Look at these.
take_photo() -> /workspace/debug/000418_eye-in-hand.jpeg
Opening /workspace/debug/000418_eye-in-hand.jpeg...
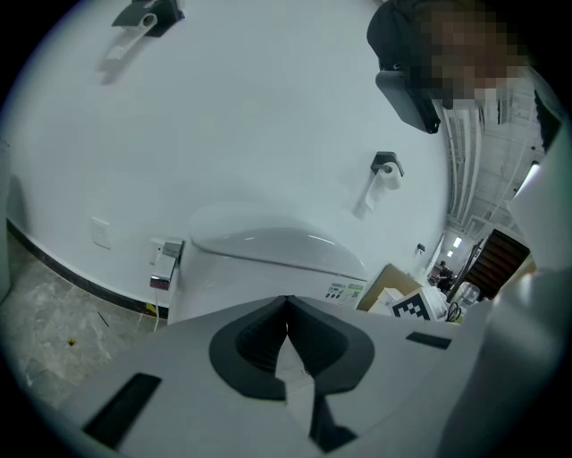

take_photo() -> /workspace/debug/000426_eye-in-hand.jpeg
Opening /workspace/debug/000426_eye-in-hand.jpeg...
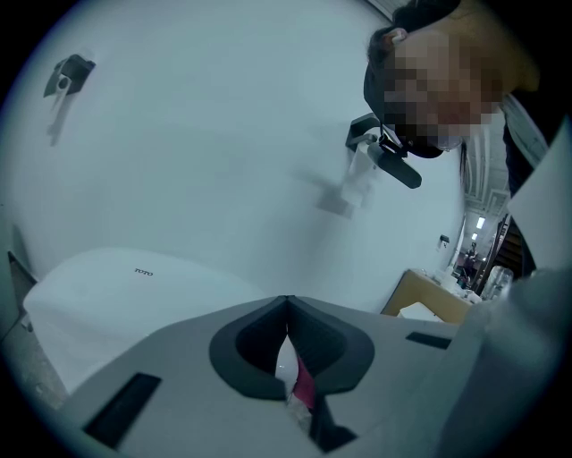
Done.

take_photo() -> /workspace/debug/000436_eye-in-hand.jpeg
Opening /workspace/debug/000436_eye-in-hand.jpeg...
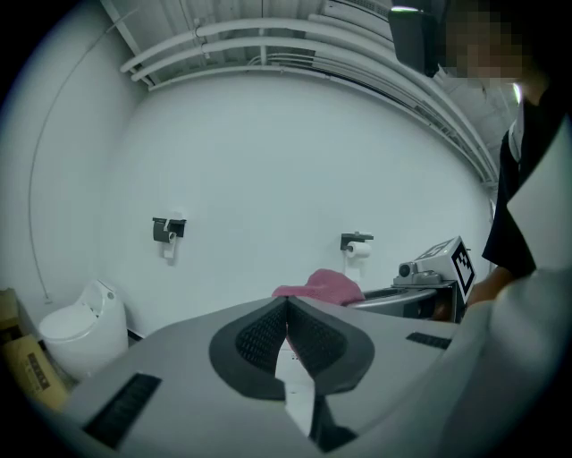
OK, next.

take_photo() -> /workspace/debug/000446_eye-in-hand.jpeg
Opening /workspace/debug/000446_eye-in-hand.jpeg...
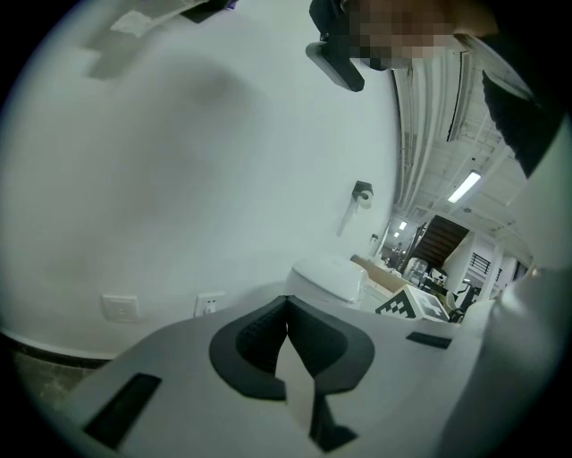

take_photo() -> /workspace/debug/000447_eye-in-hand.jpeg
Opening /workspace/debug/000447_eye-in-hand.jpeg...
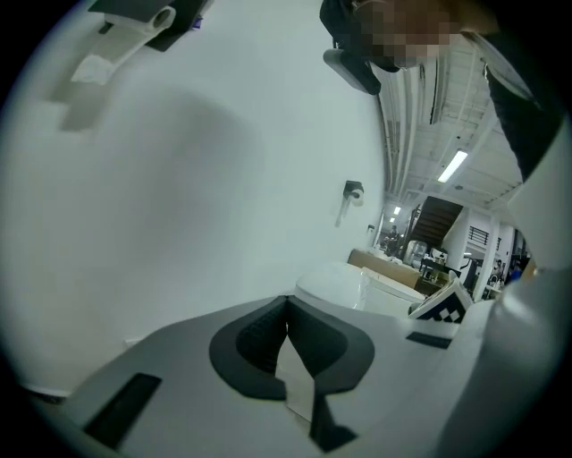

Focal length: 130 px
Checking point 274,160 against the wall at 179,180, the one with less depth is the wall at 179,180.
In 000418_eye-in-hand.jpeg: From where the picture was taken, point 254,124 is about 32.7 centimeters away.
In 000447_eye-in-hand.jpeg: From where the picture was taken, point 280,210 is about 43.7 centimeters away.
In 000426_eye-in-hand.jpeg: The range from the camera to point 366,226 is 48.2 centimeters.
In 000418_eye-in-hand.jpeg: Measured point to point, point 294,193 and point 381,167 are 44.1 centimeters apart.
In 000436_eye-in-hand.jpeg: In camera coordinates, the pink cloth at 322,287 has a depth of 12.7 centimeters.
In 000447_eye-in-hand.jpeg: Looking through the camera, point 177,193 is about 21.2 centimeters away.
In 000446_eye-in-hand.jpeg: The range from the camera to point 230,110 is 21.8 centimeters.
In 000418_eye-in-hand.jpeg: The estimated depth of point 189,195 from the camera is 33.5 centimeters.
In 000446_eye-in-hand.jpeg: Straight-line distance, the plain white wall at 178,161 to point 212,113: 11.6 centimeters.
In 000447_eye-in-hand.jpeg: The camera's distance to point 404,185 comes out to 283.5 centimeters.
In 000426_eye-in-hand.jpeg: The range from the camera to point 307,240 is 40.8 centimeters.
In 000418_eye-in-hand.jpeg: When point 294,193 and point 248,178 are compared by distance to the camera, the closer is point 248,178.
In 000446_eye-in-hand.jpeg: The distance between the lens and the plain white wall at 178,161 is 20.0 centimeters.
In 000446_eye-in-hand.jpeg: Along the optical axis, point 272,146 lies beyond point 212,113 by 12.0 centimeters.
